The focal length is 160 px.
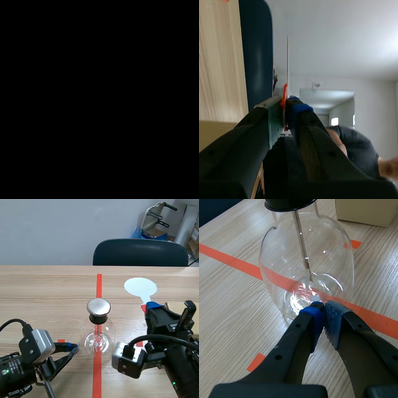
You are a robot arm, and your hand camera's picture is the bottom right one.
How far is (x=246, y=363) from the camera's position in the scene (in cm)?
17.4

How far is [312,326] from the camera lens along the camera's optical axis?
105 mm

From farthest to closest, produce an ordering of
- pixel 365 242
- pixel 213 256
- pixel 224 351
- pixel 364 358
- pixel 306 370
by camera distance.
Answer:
pixel 213 256 → pixel 365 242 → pixel 224 351 → pixel 306 370 → pixel 364 358

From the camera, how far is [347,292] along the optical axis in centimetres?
19.7

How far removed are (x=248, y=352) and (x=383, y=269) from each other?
0.193 meters

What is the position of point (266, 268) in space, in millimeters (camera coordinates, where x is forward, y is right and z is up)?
(147, -28, 27)

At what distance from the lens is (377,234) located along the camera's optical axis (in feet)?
0.823

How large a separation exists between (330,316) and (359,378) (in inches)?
1.74

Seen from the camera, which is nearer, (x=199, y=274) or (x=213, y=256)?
(x=199, y=274)

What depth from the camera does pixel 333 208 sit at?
33.5 centimetres

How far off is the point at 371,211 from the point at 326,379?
0.840 feet

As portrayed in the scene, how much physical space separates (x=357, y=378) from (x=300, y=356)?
36 millimetres

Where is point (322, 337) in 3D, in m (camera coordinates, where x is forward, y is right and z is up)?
(0.169, 0.026, -0.041)

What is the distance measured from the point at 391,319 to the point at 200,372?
0.696 ft

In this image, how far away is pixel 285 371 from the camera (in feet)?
0.202

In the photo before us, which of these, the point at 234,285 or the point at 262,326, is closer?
the point at 262,326

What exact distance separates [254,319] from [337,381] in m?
0.120

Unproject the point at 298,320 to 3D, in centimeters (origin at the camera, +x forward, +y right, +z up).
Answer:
(9.9, 0.0, -1.3)

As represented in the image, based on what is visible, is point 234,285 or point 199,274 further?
point 199,274

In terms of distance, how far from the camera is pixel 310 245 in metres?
0.129

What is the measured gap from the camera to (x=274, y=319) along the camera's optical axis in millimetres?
199

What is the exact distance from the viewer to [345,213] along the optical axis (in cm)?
28.2

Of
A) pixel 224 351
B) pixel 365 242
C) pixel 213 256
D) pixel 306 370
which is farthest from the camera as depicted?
pixel 213 256
